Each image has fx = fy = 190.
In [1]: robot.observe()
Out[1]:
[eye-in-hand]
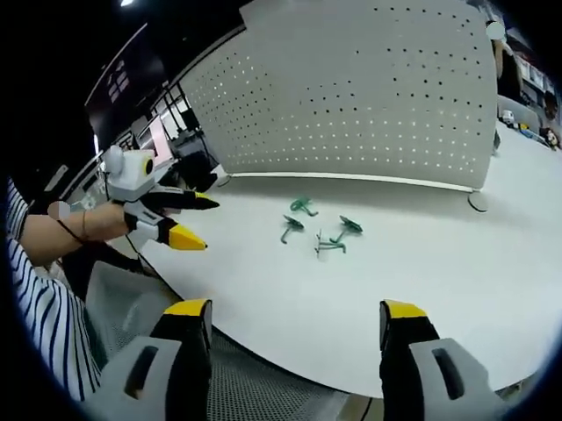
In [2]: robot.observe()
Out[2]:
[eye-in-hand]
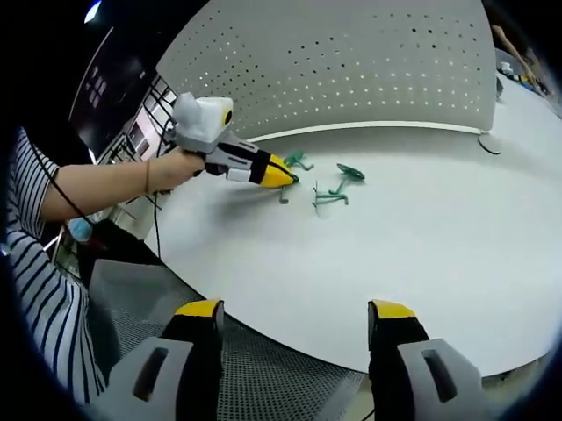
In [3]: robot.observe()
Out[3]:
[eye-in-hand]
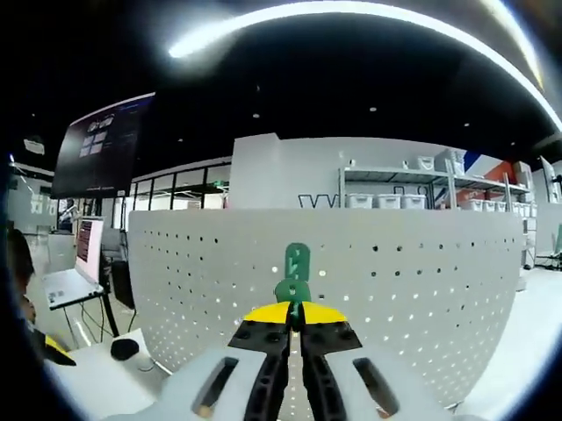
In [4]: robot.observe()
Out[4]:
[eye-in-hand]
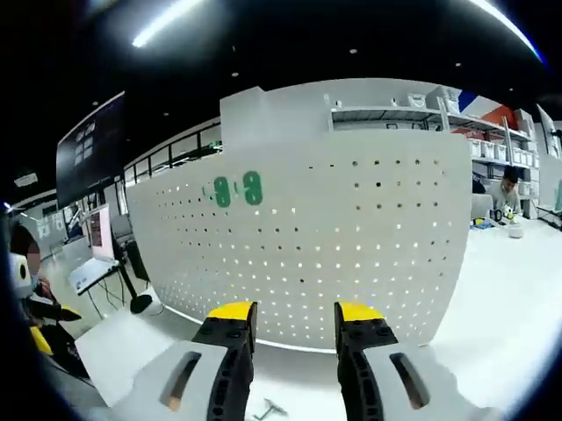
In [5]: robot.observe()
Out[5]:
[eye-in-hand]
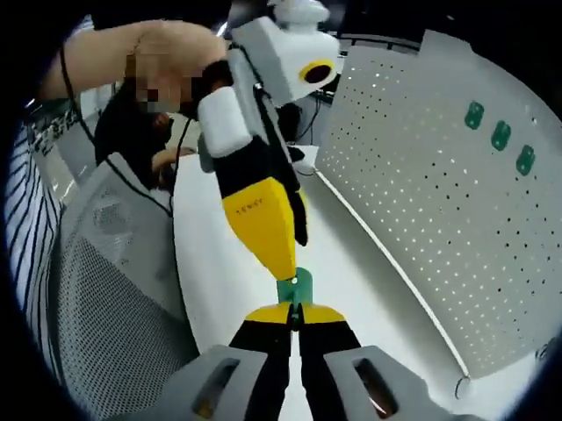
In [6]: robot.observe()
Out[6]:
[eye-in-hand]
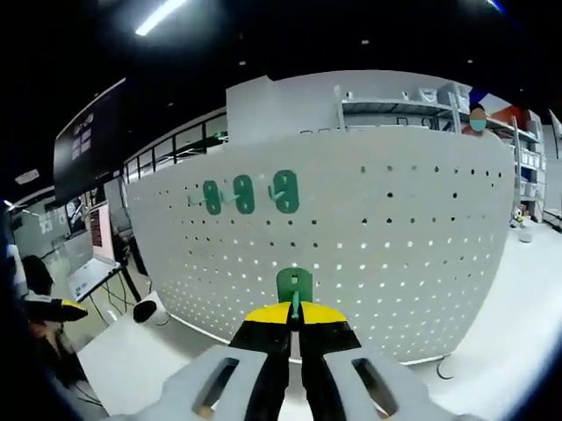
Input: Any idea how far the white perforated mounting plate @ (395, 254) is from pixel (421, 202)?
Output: 6.1 cm
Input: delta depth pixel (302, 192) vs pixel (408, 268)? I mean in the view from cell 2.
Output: 12.2 cm
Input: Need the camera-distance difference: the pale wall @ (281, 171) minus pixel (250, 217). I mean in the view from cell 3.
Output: 264.2 cm
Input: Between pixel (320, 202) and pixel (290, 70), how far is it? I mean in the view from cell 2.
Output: 24.5 cm
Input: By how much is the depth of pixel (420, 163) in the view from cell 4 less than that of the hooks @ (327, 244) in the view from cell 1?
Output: 10.4 cm
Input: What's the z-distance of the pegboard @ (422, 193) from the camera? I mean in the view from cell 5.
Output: 25.4 cm
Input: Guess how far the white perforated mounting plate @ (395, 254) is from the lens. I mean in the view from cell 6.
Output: 17.2 cm
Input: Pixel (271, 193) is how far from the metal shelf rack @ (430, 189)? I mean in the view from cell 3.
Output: 253.8 cm
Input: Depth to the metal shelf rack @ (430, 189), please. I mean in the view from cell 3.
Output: 234.2 cm
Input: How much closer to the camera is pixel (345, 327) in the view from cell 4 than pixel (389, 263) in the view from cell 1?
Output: 15.5 cm
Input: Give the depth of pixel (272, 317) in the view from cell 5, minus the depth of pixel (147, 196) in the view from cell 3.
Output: -411.3 cm
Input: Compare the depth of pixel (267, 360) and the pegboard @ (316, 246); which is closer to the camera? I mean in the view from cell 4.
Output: the pegboard @ (316, 246)
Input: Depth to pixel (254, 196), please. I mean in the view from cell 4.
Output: 24.0 cm
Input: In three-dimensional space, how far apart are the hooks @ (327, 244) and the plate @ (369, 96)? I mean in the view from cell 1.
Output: 25.4 cm
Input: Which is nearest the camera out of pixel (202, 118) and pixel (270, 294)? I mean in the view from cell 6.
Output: pixel (270, 294)
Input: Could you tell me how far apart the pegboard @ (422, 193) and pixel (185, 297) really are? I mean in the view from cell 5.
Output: 40.4 cm
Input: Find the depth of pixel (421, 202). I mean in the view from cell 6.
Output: 15.1 cm
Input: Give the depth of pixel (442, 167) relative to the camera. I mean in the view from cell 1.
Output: 25.5 cm
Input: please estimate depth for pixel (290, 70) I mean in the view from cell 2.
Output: 25.8 cm
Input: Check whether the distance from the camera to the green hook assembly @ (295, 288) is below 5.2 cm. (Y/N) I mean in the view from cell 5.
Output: N
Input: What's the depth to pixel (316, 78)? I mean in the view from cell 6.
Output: 222.7 cm
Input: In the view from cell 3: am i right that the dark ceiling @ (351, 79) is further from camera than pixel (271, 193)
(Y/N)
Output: N
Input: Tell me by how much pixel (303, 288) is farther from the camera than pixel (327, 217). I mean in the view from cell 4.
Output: 3.6 cm
